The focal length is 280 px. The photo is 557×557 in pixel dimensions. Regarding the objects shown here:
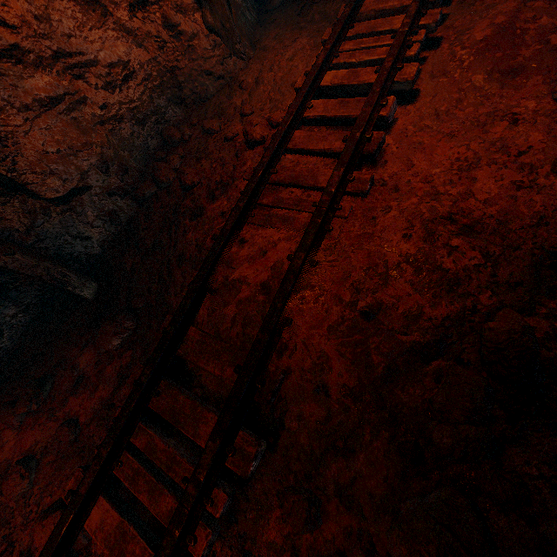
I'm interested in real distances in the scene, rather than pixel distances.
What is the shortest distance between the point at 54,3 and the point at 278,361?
12.9ft

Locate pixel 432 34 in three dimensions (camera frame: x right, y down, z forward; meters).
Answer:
(1.62, -2.57, 2.93)

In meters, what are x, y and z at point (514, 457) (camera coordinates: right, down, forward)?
(1.13, 0.85, 1.33)

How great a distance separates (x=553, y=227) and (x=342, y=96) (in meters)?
2.28

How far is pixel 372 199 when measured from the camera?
2.10m

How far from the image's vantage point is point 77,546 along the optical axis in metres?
1.81

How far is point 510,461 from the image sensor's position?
133 cm

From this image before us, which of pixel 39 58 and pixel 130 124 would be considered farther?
pixel 130 124

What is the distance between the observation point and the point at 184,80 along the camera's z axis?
3756mm

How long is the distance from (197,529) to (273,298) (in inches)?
53.4

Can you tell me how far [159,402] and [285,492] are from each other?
1001 mm

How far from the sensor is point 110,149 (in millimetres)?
3279

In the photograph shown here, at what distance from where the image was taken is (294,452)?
5.64ft

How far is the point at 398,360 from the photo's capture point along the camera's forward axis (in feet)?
5.24

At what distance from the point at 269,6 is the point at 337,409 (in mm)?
5934

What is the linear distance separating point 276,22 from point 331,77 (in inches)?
97.9

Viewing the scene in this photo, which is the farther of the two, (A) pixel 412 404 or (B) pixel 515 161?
(B) pixel 515 161

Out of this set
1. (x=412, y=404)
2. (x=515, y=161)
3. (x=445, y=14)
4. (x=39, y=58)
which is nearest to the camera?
(x=412, y=404)

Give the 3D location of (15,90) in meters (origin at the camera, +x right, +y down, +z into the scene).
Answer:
(-2.41, -1.71, 2.54)

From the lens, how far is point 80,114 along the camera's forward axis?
3.10 meters

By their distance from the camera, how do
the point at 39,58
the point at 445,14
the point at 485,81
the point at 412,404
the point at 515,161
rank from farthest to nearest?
the point at 445,14, the point at 39,58, the point at 485,81, the point at 515,161, the point at 412,404

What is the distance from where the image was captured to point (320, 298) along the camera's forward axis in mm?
1833

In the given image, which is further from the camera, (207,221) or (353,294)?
(207,221)
